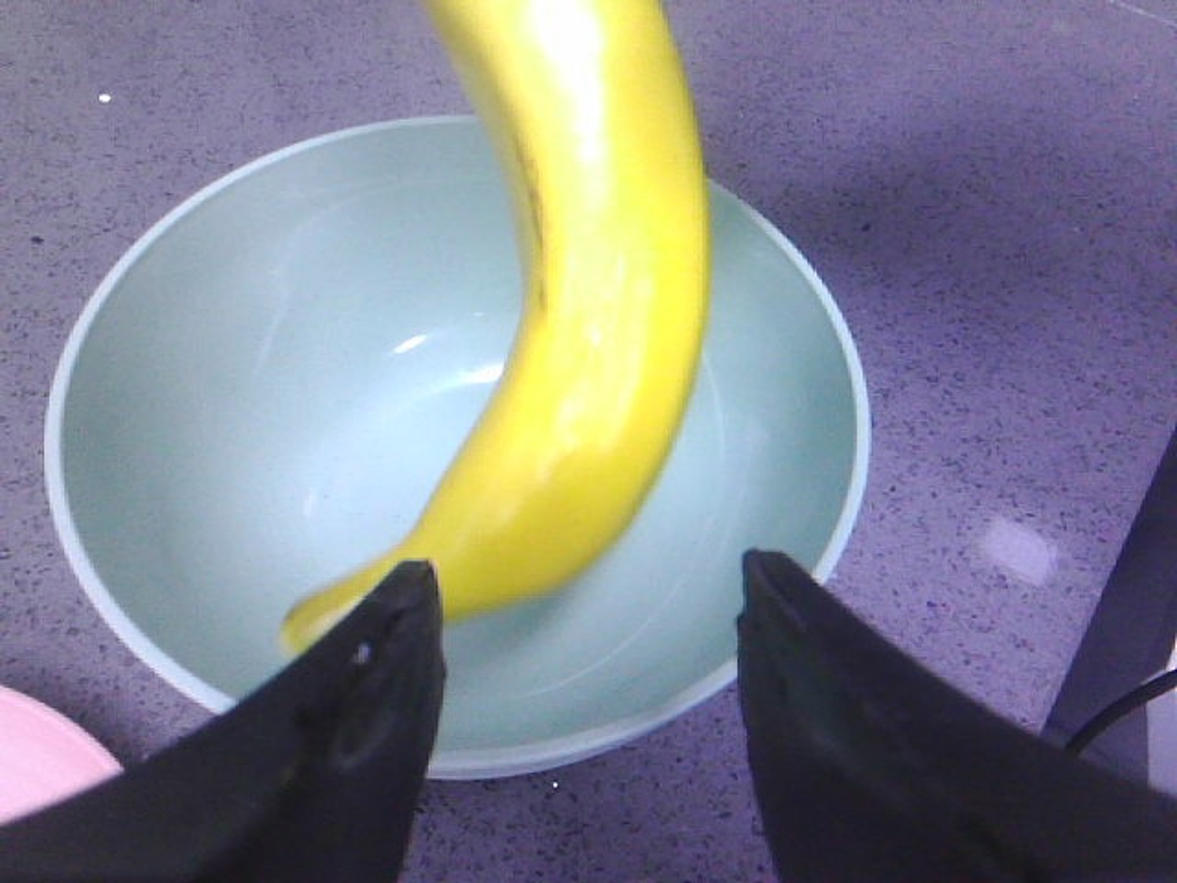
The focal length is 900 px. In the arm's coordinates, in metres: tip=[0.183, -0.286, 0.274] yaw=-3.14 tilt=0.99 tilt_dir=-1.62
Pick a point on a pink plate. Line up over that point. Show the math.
Pink plate: pixel (50, 758)
Going straight down, the gripper lands at: (510, 876)
Error right in the image: about -0.120 m
Error up in the image: about 0.020 m
Image right, in the arm's axes = (cos(yaw), sin(yaw)) = (cos(-3.14), sin(-3.14)) = (-1.000, -0.002)
Image up, in the arm's axes = (-sin(yaw), cos(yaw)) = (0.002, -1.000)
Move = error right * image right + error up * image up = -0.120 * (-1.000, -0.002) + 0.020 * (0.002, -1.000) = (0.120, -0.020) m
Target = tip + move = (0.183, -0.286) + (0.120, -0.020) = (0.303, -0.306) m
Length of the move = sqrt(0.120^2 + (-0.020)^2) = 0.122 m
Already lined up (within 0.02 m)? 0.122 >= 0.02, so no
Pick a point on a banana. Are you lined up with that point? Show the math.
Banana: pixel (578, 91)
Going straight down, the gripper lands at: (510, 876)
Error right in the image: about -0.005 m, after correcting for the viewing angle (in raw pixels, the point is right of the landing spot)
Error up in the image: about 0.097 m
Image right, in the arm's axes = (cos(yaw), sin(yaw)) = (cos(-3.14), sin(-3.14)) = (-1.000, -0.002)
Image up, in the arm's axes = (-sin(yaw), cos(yaw)) = (0.002, -1.000)
Move = error right * image right + error up * image up = -0.005 * (-1.000, -0.002) + 0.097 * (0.002, -1.000) = (0.005, -0.097) m
Target = tip + move = (0.183, -0.286) + (0.005, -0.097) = (0.188, -0.383) m
Length of the move = sqrt(0.005^2 + (-0.097)^2) = 0.097 m
Lined up (within 0.02 m)? 0.097 >= 0.02, so no
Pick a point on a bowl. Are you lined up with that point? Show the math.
Bowl: pixel (280, 366)
Going straight down, the gripper lands at: (510, 876)
Error right in the image: about -0.084 m
Error up in the image: about 0.135 m
Image right, in the arm's axes = (cos(yaw), sin(yaw)) = (cos(-3.14), sin(-3.14)) = (-1.000, -0.002)
Image up, in the arm's axes = (-sin(yaw), cos(yaw)) = (0.002, -1.000)
Move = error right * image right + error up * image up = -0.084 * (-1.000, -0.002) + 0.135 * (0.002, -1.000) = (0.084, -0.135) m
Target = tip + move = (0.183, -0.286) + (0.084, -0.135) = (0.267, -0.421) m
Length of the move = sqrt(0.084^2 + (-0.135)^2) = 0.159 m
Lined up (within 0.02 m)? 0.159 >= 0.02, so no
